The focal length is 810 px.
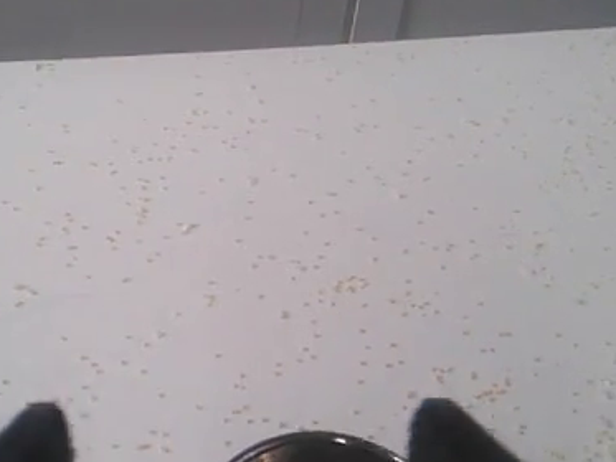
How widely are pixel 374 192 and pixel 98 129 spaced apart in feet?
0.428

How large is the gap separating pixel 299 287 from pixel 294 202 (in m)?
0.047

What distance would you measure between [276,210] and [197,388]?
3.68 inches

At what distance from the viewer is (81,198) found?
34.3 centimetres

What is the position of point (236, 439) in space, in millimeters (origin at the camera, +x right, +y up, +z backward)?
(-24, -72, -277)

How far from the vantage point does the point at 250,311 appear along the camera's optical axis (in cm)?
31.3

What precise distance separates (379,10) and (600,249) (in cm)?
62.9

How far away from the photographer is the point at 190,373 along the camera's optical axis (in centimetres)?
29.1

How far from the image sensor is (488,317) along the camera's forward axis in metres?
0.322

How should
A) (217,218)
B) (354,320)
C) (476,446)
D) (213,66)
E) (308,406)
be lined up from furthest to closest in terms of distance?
1. (213,66)
2. (217,218)
3. (354,320)
4. (308,406)
5. (476,446)

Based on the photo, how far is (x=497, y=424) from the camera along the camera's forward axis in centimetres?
29.2

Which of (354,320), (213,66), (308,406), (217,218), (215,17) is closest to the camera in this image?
(308,406)

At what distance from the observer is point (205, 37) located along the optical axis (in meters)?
0.889

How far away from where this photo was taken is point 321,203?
354 millimetres

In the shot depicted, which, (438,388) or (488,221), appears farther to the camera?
(488,221)

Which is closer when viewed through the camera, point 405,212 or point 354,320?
point 354,320

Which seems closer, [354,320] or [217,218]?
[354,320]

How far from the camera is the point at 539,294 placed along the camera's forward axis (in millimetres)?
333

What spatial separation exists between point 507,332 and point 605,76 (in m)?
0.177

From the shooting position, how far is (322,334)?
1.014ft

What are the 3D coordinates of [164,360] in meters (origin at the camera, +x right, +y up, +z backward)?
(-0.053, -0.048, -0.294)

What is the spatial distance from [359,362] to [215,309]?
58mm

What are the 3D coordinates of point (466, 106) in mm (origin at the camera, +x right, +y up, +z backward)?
(76, 60, -407)
